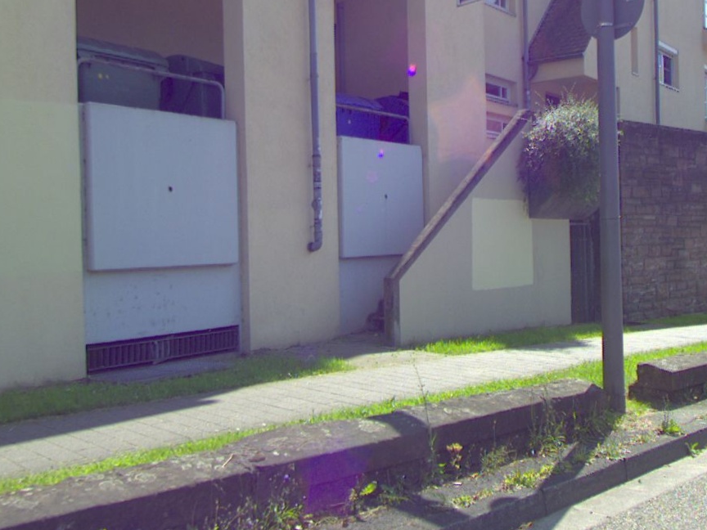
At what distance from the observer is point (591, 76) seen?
58.0 ft

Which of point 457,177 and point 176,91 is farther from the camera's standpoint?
point 457,177

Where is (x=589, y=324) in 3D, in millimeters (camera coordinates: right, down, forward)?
(3757, 908, 13031)

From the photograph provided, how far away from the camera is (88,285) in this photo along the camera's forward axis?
26.0 feet

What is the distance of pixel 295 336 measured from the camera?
10.1 metres

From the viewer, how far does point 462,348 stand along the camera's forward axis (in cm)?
997

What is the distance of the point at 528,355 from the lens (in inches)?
368

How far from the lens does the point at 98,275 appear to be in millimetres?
8031

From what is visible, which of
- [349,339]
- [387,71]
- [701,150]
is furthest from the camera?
[387,71]

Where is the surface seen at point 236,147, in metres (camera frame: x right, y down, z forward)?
(-1.36, -1.30, 9.28)

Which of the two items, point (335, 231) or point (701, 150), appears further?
point (701, 150)

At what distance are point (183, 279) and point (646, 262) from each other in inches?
385

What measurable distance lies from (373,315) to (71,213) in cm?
494

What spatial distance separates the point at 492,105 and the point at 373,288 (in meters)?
6.83

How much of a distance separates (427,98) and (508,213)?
6.89 ft

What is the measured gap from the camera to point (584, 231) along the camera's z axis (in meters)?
14.9

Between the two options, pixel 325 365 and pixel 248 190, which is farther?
pixel 248 190

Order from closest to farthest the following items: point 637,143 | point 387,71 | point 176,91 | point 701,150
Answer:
point 176,91
point 637,143
point 701,150
point 387,71

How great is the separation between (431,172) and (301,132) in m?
3.01

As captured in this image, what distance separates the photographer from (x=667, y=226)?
15.8 metres

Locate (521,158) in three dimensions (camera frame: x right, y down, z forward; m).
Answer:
(2.66, -1.64, 12.89)

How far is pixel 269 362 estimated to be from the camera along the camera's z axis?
28.6 ft

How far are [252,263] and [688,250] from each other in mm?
10349
